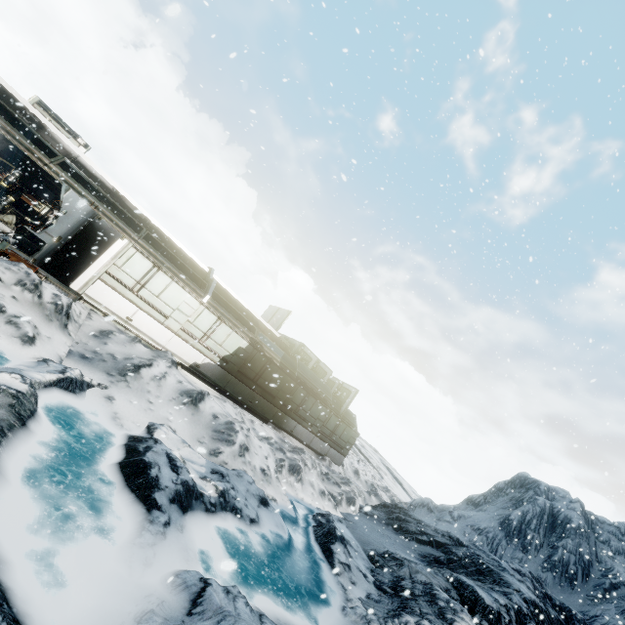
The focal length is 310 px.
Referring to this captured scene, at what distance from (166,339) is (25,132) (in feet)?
37.1

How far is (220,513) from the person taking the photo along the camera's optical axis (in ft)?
21.8

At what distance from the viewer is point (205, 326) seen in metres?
14.6

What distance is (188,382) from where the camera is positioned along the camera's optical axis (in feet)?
40.1

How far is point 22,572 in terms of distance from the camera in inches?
125

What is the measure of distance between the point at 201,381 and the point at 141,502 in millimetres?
10093

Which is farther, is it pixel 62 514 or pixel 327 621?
pixel 327 621

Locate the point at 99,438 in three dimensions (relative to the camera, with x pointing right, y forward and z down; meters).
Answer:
(-4.43, 6.48, 2.62)

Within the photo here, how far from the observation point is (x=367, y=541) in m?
12.6

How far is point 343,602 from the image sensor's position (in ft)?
22.9

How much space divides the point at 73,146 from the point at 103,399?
11.9 m

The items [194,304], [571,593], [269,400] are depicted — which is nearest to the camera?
[194,304]

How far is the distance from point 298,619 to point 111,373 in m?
7.28

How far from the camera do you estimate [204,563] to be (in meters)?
5.07

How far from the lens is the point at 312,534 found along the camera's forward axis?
959cm

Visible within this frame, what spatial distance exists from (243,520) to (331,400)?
12.6m

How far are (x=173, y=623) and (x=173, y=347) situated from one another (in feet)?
37.9

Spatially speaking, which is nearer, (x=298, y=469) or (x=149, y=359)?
(x=149, y=359)

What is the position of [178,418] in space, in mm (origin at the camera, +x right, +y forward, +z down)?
(-4079, 9492, 3218)

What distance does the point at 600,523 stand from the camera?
87.6ft

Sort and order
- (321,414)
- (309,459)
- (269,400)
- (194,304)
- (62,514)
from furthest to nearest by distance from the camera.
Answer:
(321,414)
(269,400)
(309,459)
(194,304)
(62,514)

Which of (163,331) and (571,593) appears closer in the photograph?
(163,331)

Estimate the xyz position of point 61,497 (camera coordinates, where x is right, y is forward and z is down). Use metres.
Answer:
(-3.64, 4.53, 2.68)
